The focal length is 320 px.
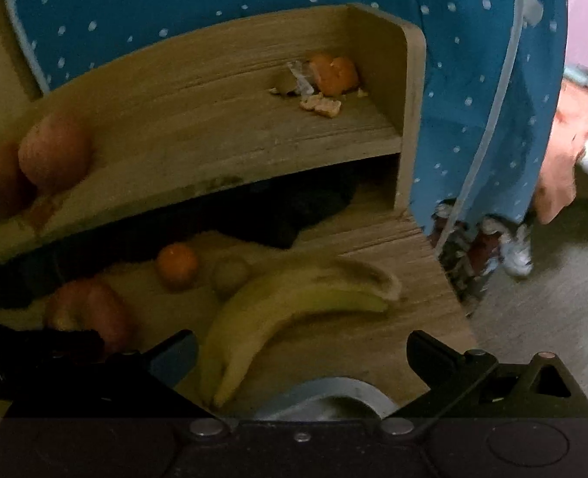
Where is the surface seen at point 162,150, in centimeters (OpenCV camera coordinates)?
(-9.7, -6.6, 22.0)

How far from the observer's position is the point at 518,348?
2.606 feet

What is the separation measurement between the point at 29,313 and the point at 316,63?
1.112 feet

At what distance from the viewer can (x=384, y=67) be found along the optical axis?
0.602ft

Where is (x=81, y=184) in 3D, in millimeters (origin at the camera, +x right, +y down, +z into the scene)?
(-170, -45, 216)

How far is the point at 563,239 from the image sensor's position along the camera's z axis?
3.266 feet

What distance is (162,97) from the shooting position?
240 millimetres

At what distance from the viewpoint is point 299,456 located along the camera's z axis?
0.046 m

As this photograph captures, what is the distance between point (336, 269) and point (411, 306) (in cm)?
5.5

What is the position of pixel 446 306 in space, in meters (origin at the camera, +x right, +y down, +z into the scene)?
(0.096, 0.042, 0.184)

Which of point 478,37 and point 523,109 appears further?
point 523,109

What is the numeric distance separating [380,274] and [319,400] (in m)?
0.079

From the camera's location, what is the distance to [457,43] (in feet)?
0.678

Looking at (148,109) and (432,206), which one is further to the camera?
(432,206)

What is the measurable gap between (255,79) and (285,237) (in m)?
0.136

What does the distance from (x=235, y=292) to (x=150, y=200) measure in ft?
0.267

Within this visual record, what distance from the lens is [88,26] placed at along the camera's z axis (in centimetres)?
18.2

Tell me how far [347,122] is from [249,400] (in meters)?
0.186

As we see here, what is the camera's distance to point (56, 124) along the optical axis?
0.617ft

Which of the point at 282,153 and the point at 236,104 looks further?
the point at 236,104

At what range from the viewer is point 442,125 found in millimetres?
280

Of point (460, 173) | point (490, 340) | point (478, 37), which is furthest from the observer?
point (490, 340)

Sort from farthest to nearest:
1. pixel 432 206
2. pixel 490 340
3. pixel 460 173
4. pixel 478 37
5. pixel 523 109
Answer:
pixel 490 340
pixel 432 206
pixel 460 173
pixel 523 109
pixel 478 37
